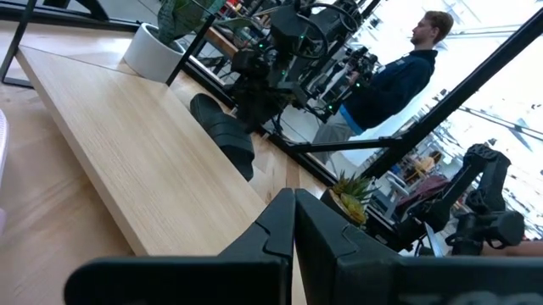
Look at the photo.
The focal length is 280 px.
**Question:** Find the depth of the spot at pixel [187, 55].
**Answer:** 17.8 inches

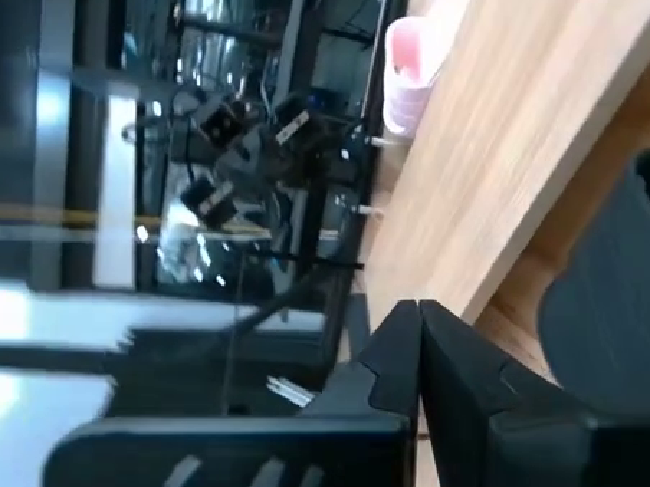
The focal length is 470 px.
**Question:** Find the depth of the spot at pixel [598, 10].
**Answer:** 7.6 inches

